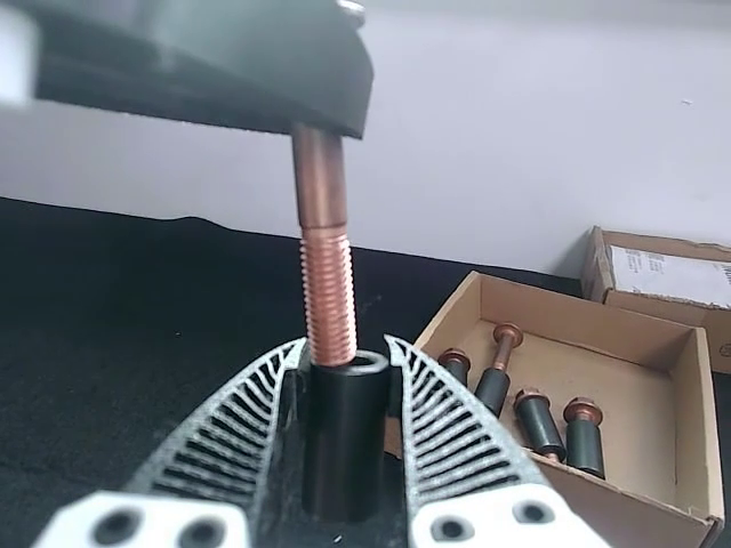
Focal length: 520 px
1. Give me the depth of the black sleeve at pixel (344, 440). [centimeters] Number only.
11.4
2. Please tell me whether the point at (553, 409) or the point at (434, 202) is farther from the camera.
point at (434, 202)
3. How far away does the point at (177, 219) sit from the point where this was shot in centimeters? Number only.
60.1
4. What is the true 3D distance from the point at (434, 202) to the black sleeve at pixel (344, 440) in centimeters? Number only.
38.6
